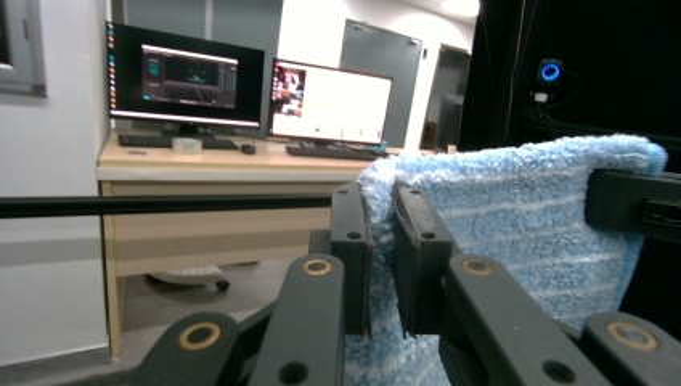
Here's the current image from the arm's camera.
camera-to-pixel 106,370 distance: 1.19 meters.
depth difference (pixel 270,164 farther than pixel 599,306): 1.17 meters.
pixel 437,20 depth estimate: 4.56 meters.
